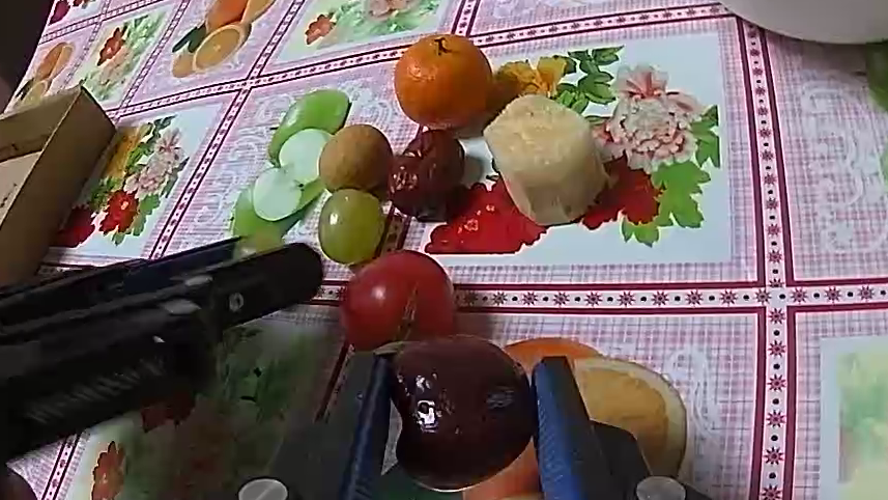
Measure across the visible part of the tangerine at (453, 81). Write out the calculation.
Actual size ≈ 3.7 cm
Endpoints: (393, 81), (494, 81)
Size in pixels = 494 − 393 = 101 px
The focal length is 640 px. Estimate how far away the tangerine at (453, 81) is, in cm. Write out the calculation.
Depth = focal length × actual size / size in pixels = 640 × 3.7 / 101 = 23.4 cm
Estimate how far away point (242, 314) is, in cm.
17.1
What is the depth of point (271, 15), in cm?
36.9
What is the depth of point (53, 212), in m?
0.317
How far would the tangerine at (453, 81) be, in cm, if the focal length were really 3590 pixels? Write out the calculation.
Depth = focal length × actual size / size in pixels = 3590 × 3.7 / 101 = 131.5 cm
